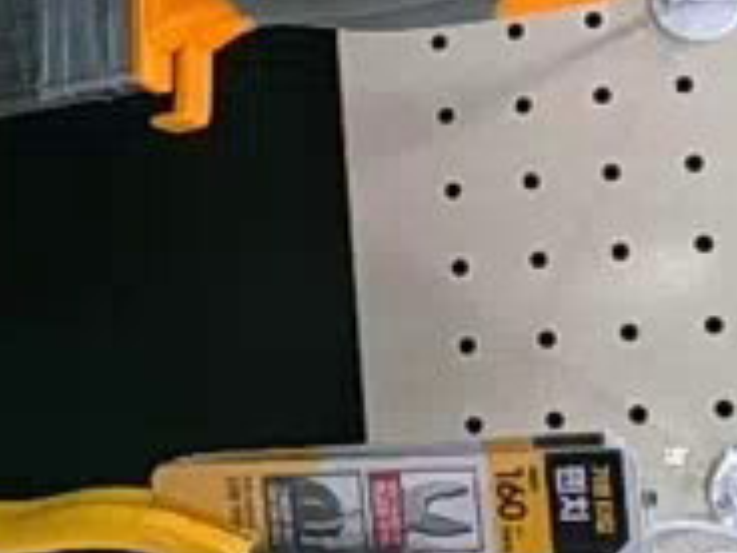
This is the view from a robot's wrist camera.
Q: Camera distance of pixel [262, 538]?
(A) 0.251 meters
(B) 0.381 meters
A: A
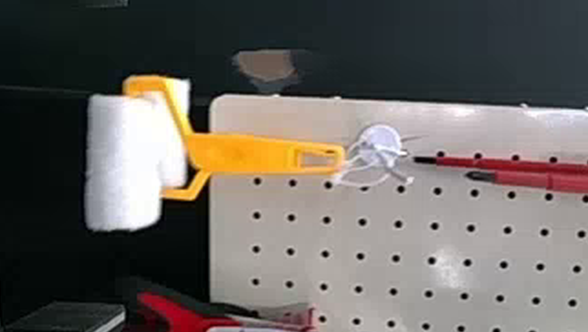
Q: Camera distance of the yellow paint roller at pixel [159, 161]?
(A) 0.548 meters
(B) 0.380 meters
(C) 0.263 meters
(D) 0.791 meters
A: C
